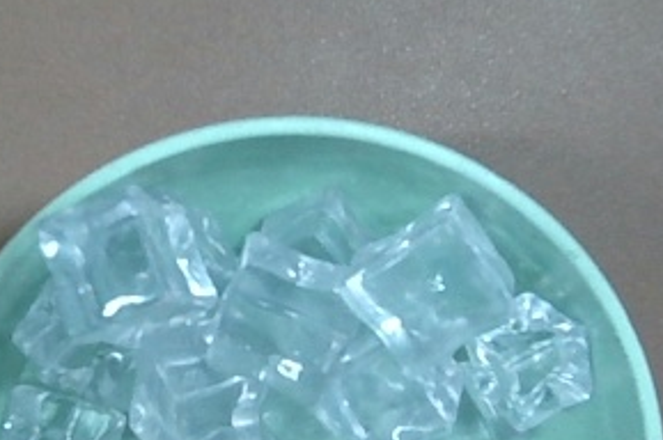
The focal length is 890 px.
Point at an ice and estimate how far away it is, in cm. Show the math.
Pixel: (528, 367)
Edge pixels: (486, 412), (575, 323)
Span in the image = √((575 - 486)² + (412 - 323)²) = 126 px
Actual span ≈ 2.5 cm
Depth = focal length × actual span / span in the image = 890 × 2.5 / 126 = 17.7 cm
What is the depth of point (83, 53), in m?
0.200
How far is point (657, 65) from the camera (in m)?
0.204
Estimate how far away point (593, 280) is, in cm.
15.4
